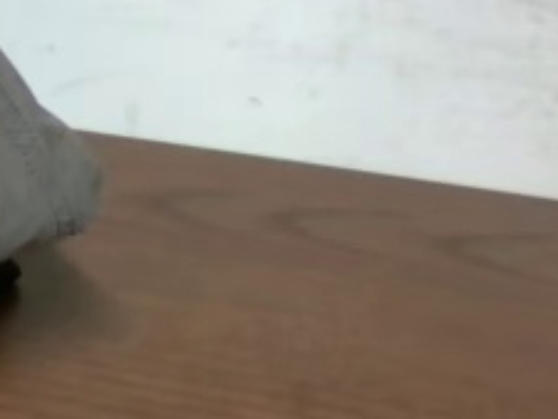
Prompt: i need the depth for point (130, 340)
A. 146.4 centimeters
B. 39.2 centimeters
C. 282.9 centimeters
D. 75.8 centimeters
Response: B.

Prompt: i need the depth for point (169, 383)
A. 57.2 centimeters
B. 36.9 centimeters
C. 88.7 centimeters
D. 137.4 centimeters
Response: B.

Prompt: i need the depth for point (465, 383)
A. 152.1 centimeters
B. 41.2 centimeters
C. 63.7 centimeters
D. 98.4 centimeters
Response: B.

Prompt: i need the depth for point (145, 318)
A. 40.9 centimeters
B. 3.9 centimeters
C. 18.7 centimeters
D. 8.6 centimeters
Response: A.

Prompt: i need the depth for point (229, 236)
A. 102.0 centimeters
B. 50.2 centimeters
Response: B.

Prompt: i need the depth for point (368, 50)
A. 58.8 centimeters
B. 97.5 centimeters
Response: A.

